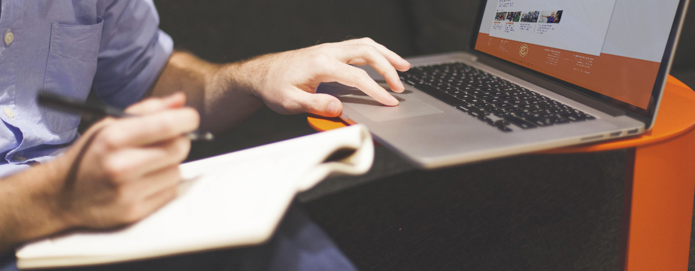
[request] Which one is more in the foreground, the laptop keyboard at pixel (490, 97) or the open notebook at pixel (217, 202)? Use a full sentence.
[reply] Between the laptop keyboard at pixel (490, 97) and the open notebook at pixel (217, 202), the lens is nearest to the open notebook.
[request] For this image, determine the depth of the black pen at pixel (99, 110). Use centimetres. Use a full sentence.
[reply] Relative to the camera, the black pen at pixel (99, 110) sits at a depth of 29.6 centimetres.
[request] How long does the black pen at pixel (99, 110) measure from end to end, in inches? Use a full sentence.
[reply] Taking its longest dimension, the black pen at pixel (99, 110) measures about 4.7 inches.
